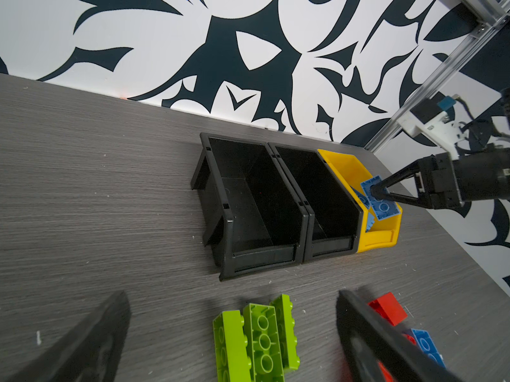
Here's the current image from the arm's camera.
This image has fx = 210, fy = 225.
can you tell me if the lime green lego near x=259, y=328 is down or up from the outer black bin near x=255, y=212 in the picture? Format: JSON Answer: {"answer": "down"}
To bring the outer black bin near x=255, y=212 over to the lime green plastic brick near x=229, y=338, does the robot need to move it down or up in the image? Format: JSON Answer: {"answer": "down"}
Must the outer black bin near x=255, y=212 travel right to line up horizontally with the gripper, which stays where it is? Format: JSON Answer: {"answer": false}
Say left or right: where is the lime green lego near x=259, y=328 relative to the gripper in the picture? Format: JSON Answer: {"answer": "right"}
